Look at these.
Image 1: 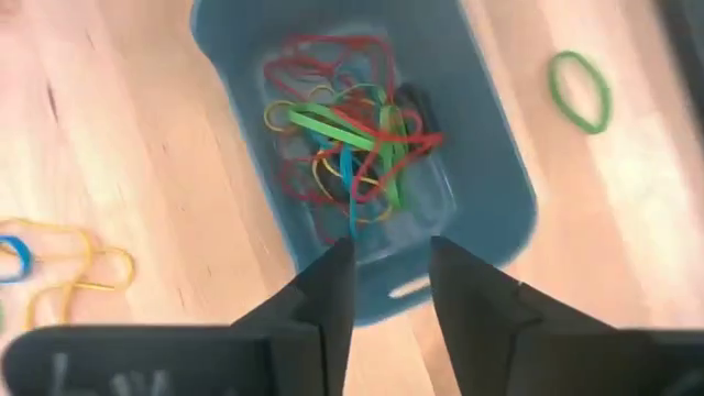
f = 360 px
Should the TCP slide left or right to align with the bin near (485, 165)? right
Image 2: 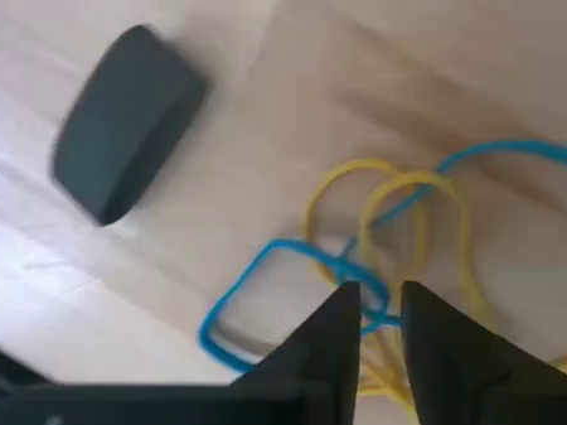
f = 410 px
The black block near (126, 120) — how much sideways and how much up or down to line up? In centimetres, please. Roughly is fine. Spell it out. seven centimetres to the left, four centimetres up
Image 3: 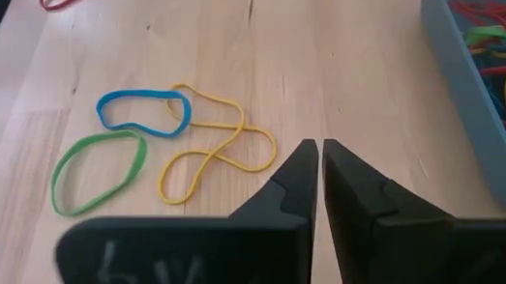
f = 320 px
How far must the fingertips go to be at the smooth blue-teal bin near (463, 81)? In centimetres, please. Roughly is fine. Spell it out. twelve centimetres
